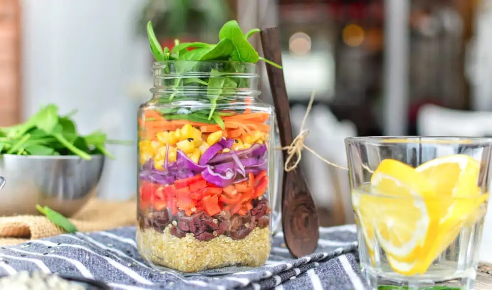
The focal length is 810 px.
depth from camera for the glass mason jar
46 cm

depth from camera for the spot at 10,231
55 cm

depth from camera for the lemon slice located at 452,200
42 cm

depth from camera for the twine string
53 cm

